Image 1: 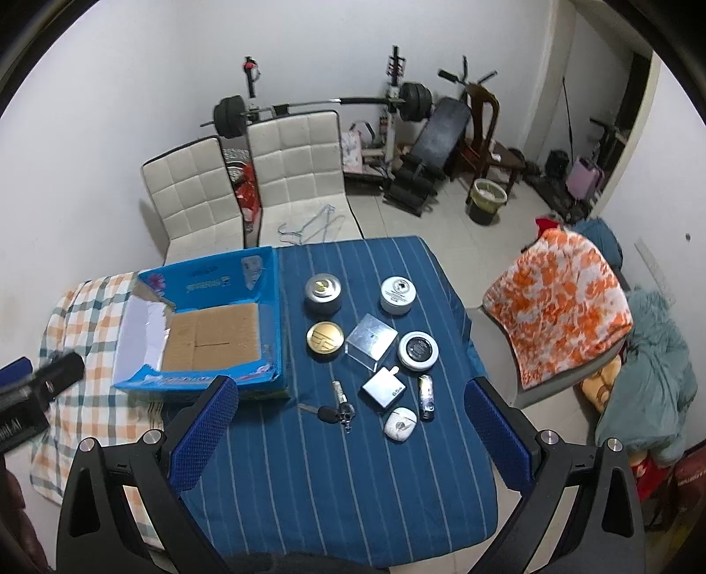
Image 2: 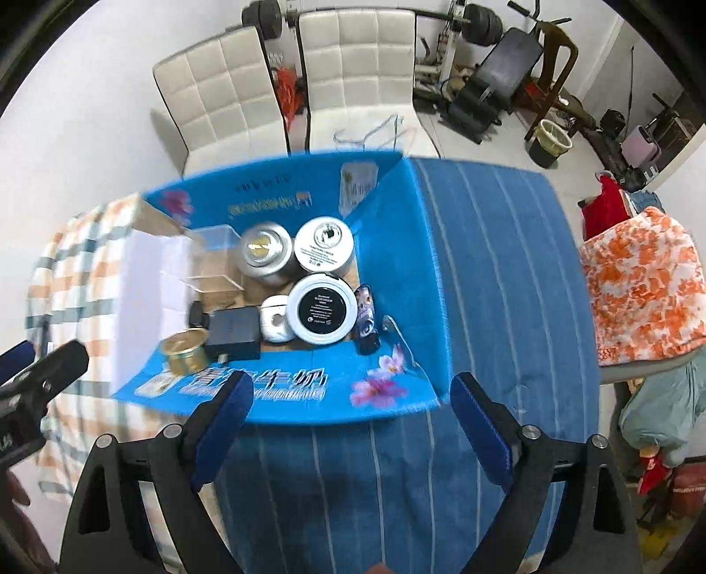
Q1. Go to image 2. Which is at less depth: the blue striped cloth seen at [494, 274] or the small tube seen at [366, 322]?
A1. the small tube

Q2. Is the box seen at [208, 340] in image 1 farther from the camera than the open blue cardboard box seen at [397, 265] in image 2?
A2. yes

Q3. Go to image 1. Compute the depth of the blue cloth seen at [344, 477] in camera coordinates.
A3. about 36.6 cm

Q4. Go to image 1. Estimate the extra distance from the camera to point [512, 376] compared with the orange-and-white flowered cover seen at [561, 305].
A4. about 16.3 cm

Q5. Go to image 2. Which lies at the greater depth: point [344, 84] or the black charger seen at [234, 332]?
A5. point [344, 84]

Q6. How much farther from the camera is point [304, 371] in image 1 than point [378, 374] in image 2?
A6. 22.6 cm

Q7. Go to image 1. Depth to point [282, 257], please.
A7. about 60.6 cm

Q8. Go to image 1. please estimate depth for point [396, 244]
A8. about 63.1 cm

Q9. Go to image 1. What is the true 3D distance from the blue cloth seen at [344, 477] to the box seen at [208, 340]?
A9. about 36.9 cm

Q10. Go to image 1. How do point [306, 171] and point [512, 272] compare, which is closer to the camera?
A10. point [512, 272]

